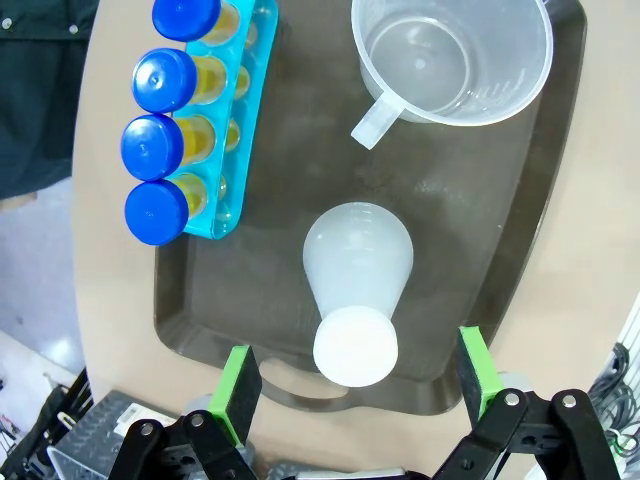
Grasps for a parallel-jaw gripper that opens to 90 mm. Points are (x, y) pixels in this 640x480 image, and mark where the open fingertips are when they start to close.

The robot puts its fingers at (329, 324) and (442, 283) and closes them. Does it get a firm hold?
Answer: No

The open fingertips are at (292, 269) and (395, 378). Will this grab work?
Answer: Yes

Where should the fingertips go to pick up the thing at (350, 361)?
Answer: [[301, 340], [412, 302]]

